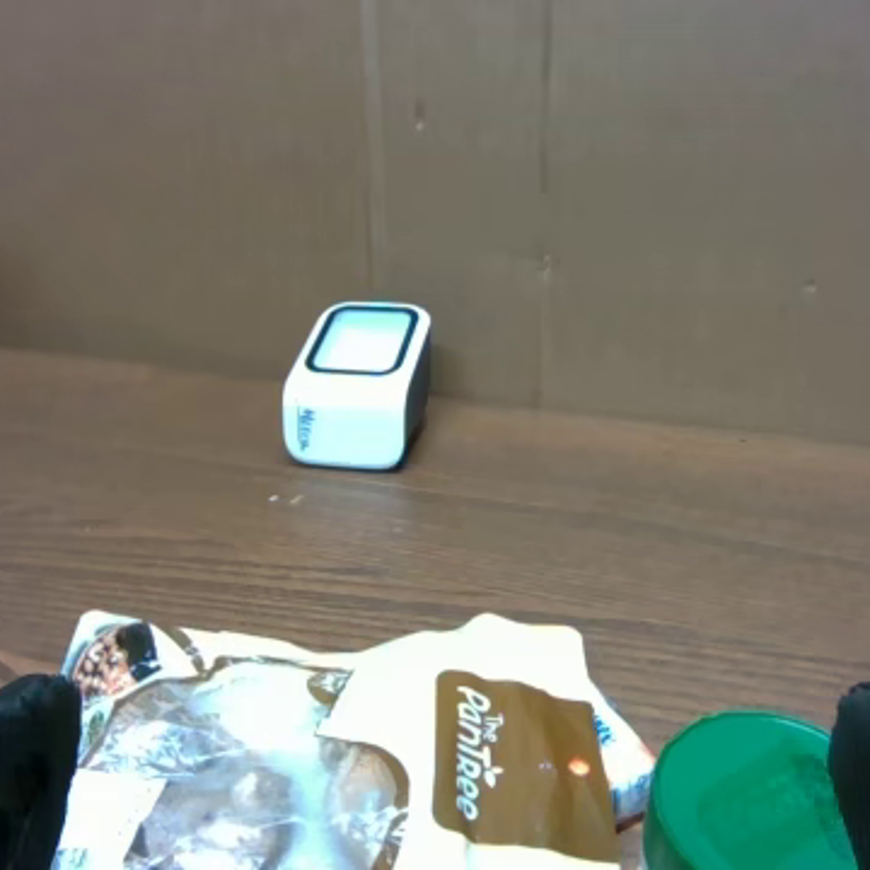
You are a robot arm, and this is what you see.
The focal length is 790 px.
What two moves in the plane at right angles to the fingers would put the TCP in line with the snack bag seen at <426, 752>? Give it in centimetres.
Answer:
Shift it 1.2 cm to the left and 14.6 cm down.
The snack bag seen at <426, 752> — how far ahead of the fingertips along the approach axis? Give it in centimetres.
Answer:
That'd be 13.2 cm.
